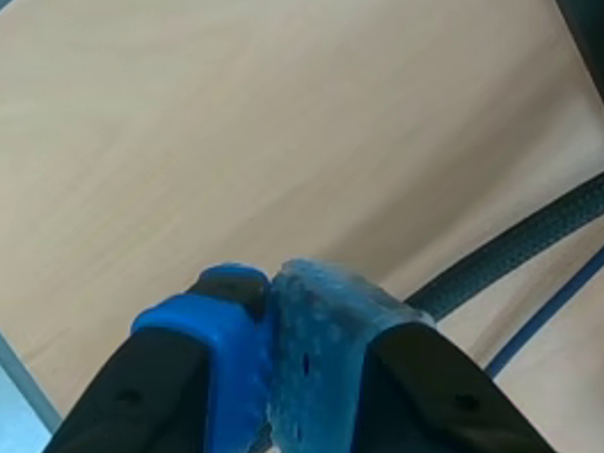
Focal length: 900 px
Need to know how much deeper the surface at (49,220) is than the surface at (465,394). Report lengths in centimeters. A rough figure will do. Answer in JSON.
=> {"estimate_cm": 23}
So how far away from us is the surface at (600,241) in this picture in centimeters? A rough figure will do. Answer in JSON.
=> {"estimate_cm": 36}
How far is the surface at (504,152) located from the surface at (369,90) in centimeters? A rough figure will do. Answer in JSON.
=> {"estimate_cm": 6}
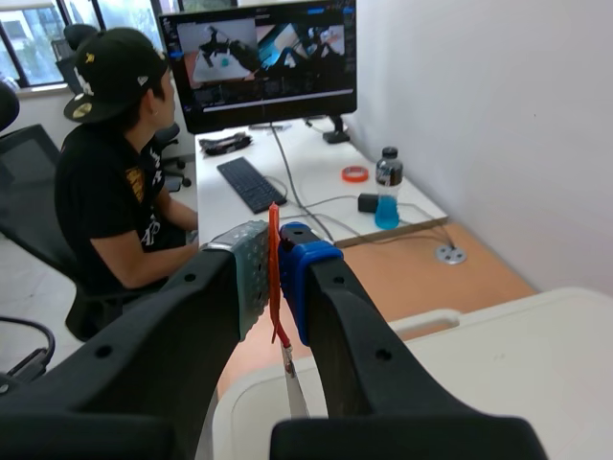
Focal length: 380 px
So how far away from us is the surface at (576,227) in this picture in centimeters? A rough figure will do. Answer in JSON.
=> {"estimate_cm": 68}
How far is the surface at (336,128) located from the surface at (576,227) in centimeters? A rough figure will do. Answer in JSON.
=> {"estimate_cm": 105}
